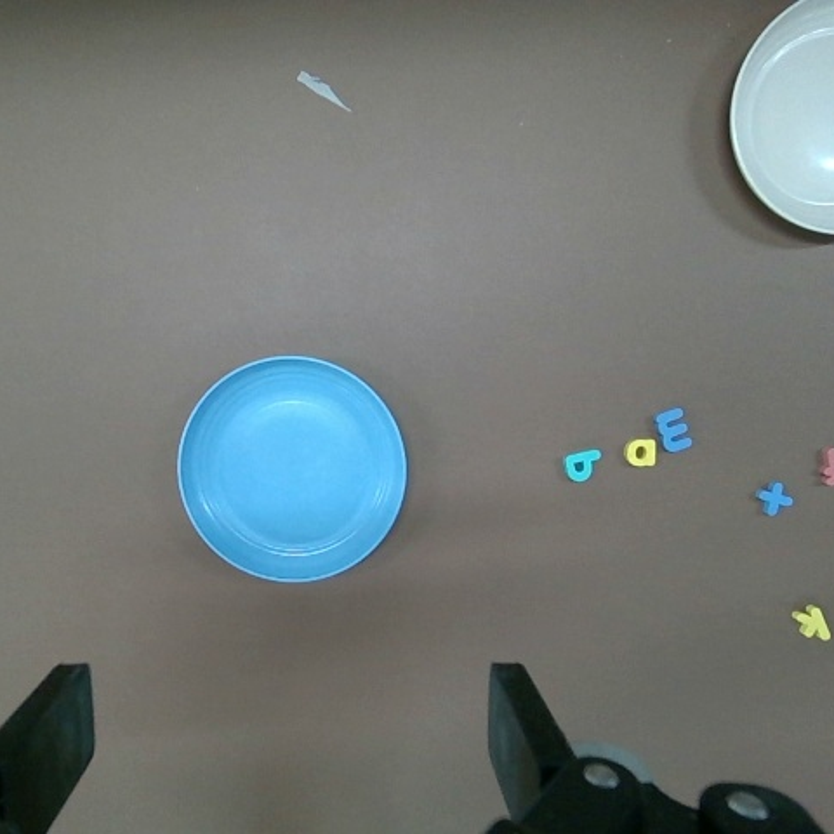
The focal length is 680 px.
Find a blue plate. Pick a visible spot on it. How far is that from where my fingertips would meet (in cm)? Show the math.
Where the fingertips would meet: at (293, 679), depth ≈ 16.4 cm
Blue plate: at (292, 469), depth ≈ 59.8 cm
Ahead = object depth - fingertip depth = 59.8 - 16.4 = 43.4 cm
Right of the fingertips ≈ -2.7 cm
Down from the fingertips ≈ -2.2 cm
Straight-line distance = √(ahead² + right² + down²) = √(43.4² + (-2.7)² + (-2.2)²) = 43.5 cm
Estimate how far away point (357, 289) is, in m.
0.590
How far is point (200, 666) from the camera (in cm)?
62.4
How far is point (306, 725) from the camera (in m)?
0.626
